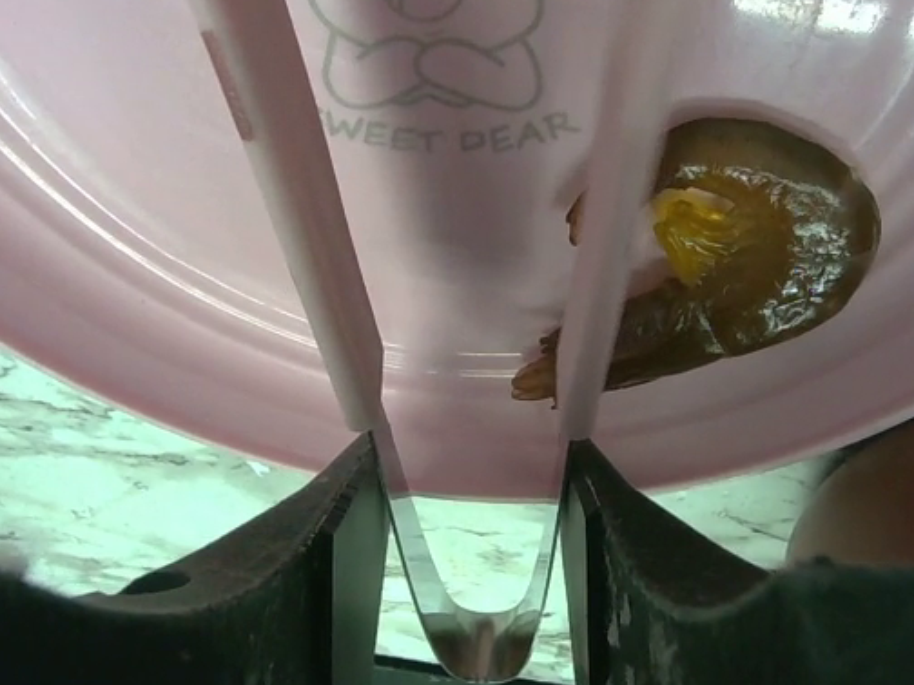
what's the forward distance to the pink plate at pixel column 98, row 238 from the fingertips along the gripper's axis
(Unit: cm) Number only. 2.9
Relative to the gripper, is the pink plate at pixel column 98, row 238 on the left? Yes.
